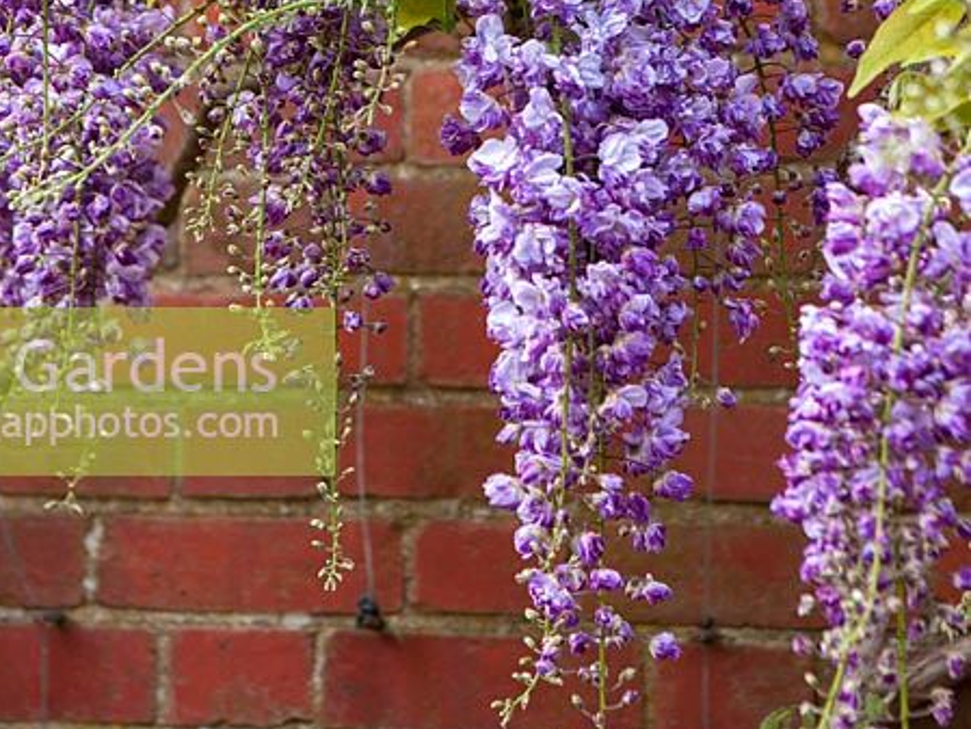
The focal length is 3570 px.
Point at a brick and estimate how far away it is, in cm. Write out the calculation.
Pixel: (232, 565)
Edge pixels: (100, 561), (398, 572)
Span in the image = sqrt((398 - 100)^2 + (572 - 561)^2) = 298 px
Physical span: about 23.1 cm
Distance from the camera = focal length * physical span / span in the image = 3570 * 23.1 / 298 = 276.7 cm
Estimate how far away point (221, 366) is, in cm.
280.5
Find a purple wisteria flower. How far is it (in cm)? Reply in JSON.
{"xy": [619, 243], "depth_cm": 201.6}
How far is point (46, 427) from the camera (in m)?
2.818
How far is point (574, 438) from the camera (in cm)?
200.4
